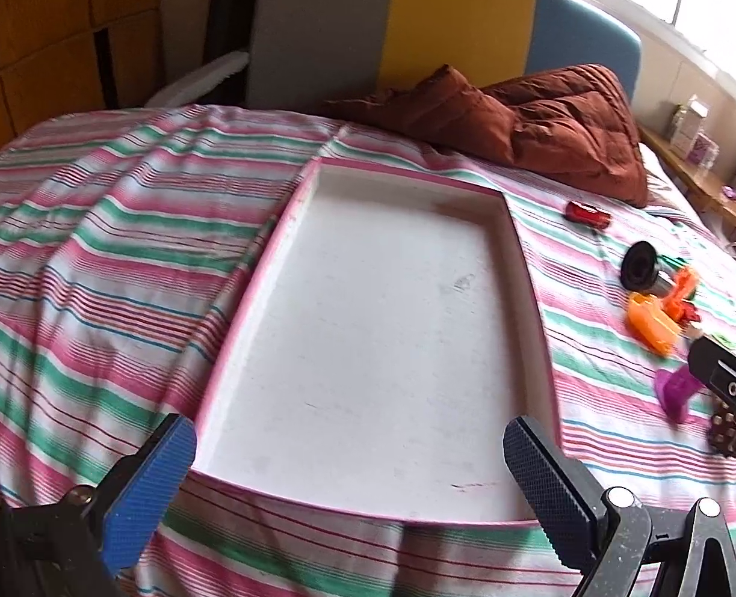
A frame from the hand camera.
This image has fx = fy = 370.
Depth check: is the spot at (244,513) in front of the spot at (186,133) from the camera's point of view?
yes

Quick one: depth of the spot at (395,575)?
14.6 centimetres

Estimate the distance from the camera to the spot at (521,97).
59.2 centimetres

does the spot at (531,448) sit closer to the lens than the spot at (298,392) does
yes

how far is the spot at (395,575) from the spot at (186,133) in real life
51.9 centimetres

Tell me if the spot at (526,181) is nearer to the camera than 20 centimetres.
no

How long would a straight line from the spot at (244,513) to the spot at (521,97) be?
75.2 centimetres

